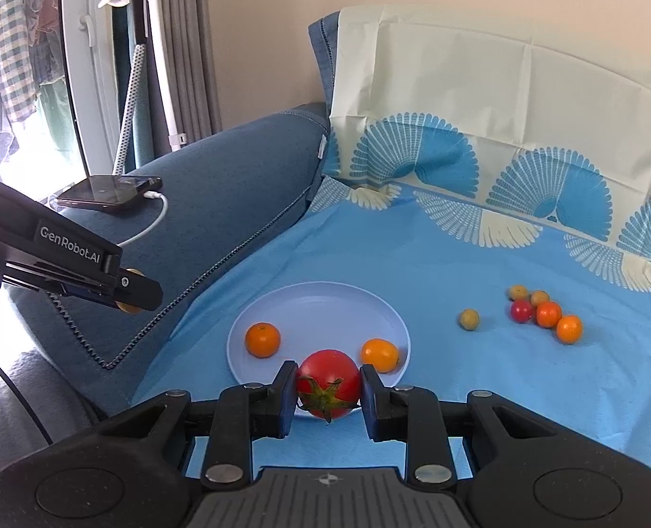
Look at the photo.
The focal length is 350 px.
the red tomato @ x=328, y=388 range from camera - 11.6 cm
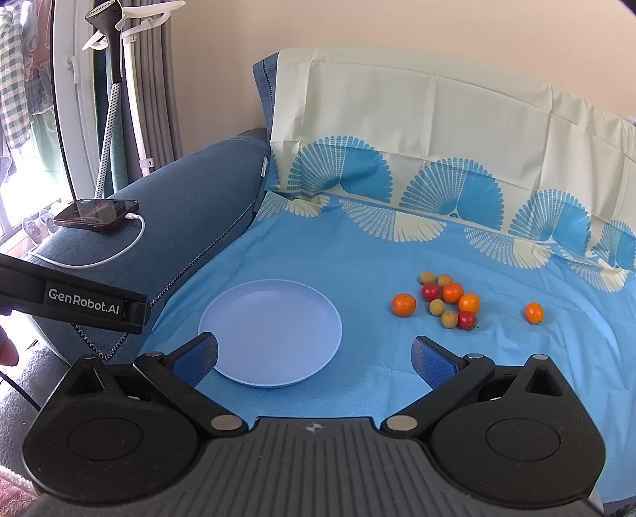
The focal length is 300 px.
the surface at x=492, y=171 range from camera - 59.4 cm
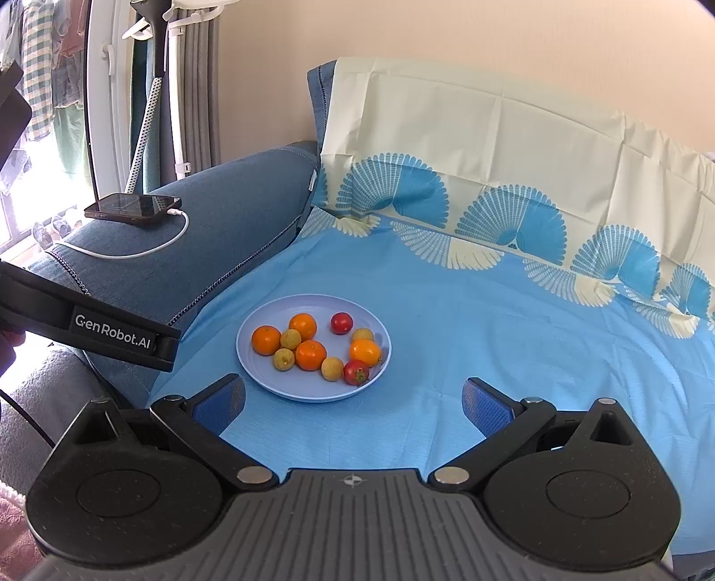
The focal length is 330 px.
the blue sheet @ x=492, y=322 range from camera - 50.7 cm
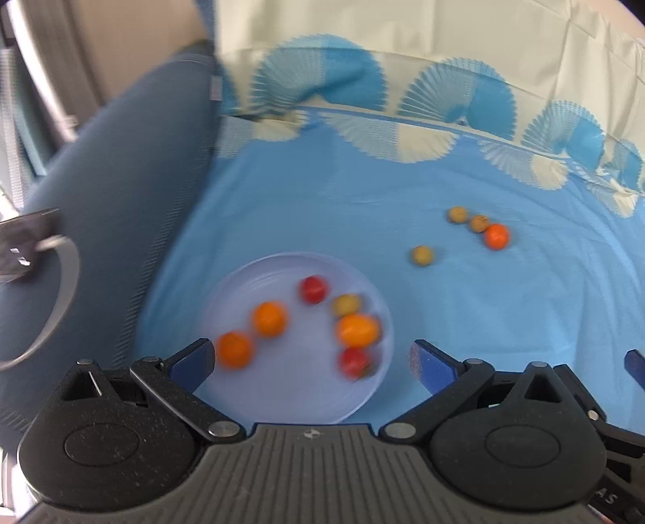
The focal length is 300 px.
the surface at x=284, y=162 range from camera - 45.8 cm
